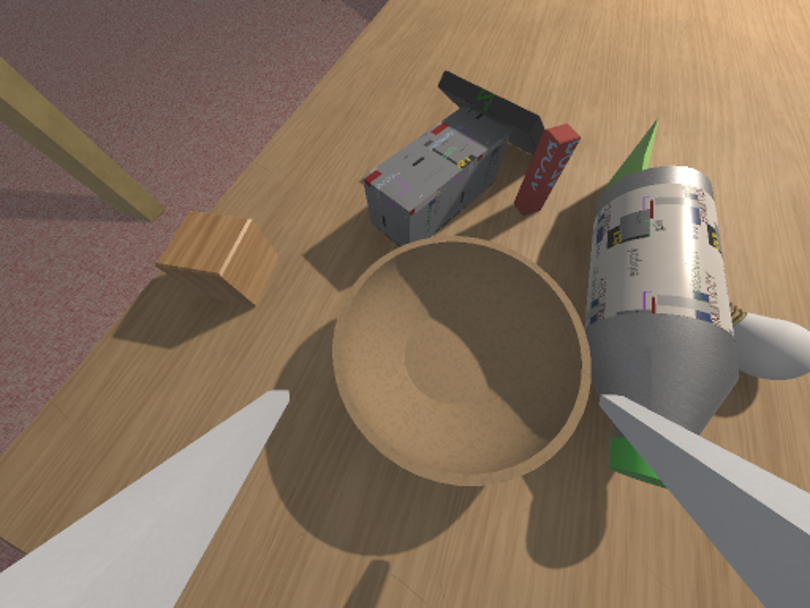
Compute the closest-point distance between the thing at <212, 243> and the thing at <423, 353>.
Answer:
About 0.073 metres
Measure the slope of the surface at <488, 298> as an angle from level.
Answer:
About 36°
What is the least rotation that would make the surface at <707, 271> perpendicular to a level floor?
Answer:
About 78°
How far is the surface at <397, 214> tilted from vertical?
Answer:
About 1°
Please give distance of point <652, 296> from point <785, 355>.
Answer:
About 0.084 metres
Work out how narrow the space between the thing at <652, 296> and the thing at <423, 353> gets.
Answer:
About 0.007 metres
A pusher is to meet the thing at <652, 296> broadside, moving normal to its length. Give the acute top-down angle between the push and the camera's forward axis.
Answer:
About 71°
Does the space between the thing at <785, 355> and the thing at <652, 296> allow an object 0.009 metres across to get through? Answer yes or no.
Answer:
No
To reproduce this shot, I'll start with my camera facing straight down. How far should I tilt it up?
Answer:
About 25°
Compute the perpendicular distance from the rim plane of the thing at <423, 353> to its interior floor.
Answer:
About 0.037 metres
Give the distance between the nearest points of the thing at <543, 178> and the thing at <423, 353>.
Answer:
About 0.067 metres
